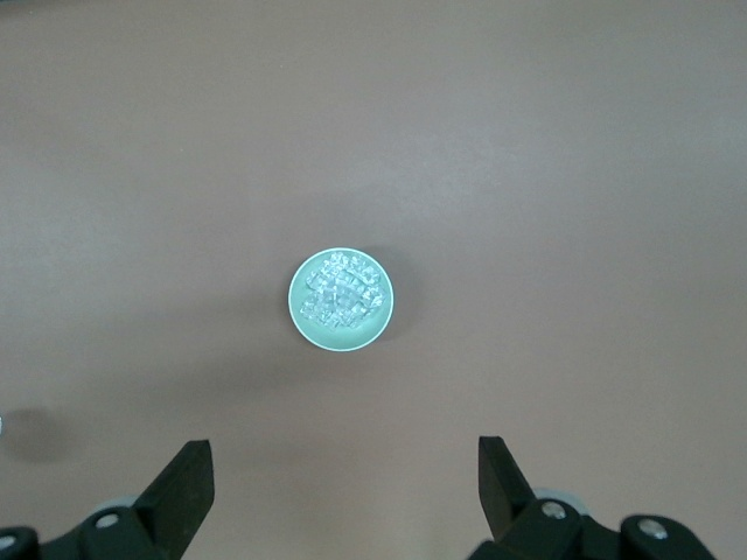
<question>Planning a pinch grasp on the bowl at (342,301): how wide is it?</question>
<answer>It measures about 5.5 inches.</answer>
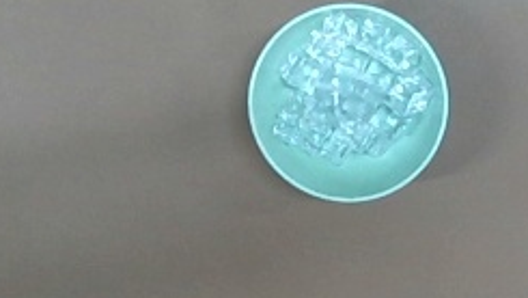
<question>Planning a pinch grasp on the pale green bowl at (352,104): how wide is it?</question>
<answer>It measures about 5.5 inches.</answer>
